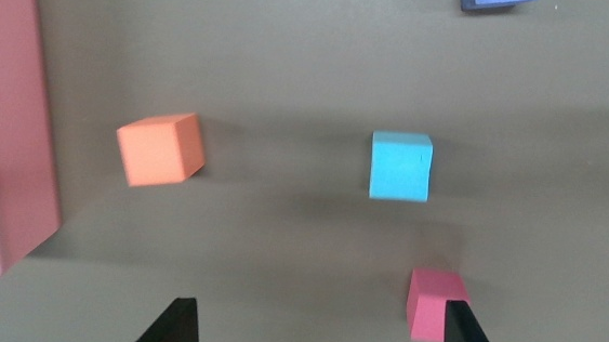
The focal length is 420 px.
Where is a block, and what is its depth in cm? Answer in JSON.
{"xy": [162, 150], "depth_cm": 42.8}
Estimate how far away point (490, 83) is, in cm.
45.9
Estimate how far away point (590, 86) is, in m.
0.456
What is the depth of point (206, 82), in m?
0.470
